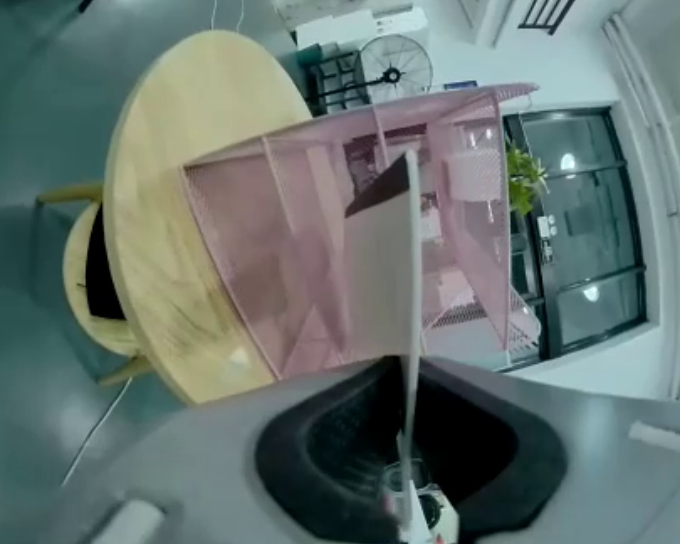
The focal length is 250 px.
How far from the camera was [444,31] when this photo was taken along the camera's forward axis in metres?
2.300

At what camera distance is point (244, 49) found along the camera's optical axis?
9.99 inches

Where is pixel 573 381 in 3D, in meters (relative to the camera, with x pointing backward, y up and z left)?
(-2.445, -1.650, -3.017)

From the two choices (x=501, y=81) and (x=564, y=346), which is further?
(x=564, y=346)

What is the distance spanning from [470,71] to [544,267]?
2790 millimetres

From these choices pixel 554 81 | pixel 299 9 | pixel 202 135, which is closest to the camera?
pixel 202 135

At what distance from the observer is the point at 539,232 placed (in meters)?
2.536

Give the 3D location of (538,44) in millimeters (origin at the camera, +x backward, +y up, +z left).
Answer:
(-1936, 3135, -2590)

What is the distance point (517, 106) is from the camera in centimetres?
223.3

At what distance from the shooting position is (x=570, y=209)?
2.501 metres

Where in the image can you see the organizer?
[282,261]

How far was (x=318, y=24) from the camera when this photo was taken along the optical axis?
7.573 feet

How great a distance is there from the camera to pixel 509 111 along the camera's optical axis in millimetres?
2366

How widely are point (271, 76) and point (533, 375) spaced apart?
3.822 meters

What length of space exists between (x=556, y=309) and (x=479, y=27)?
3.923 metres

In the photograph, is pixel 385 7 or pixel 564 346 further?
pixel 564 346

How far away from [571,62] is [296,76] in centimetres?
379.3

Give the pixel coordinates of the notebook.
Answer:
(387,272)

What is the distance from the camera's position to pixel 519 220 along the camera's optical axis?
266.4 cm
